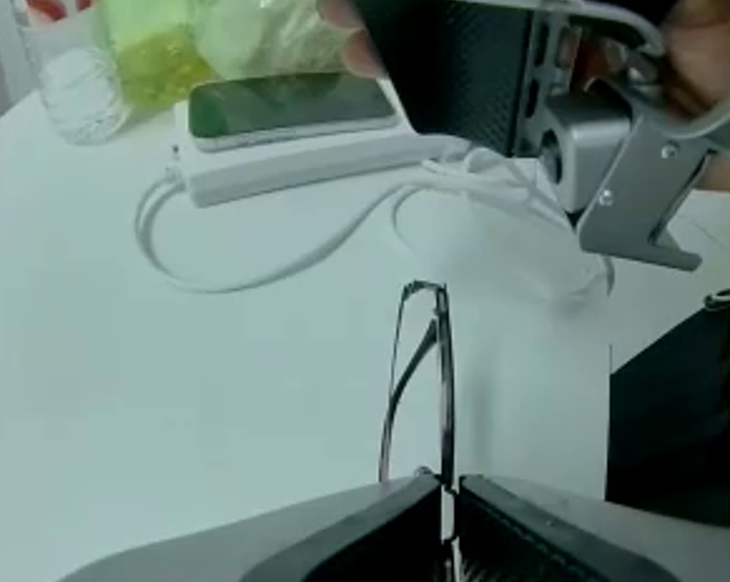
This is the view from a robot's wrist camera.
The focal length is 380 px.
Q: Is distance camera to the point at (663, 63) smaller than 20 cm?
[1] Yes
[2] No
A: [1] Yes
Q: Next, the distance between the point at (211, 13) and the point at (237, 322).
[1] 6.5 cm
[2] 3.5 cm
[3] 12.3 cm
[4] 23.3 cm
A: [4] 23.3 cm
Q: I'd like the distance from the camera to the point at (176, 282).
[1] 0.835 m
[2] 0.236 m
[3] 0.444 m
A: [2] 0.236 m
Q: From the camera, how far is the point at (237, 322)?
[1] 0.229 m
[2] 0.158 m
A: [1] 0.229 m
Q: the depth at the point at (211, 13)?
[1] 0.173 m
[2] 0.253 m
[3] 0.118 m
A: [2] 0.253 m
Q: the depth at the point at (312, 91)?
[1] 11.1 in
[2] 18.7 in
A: [1] 11.1 in
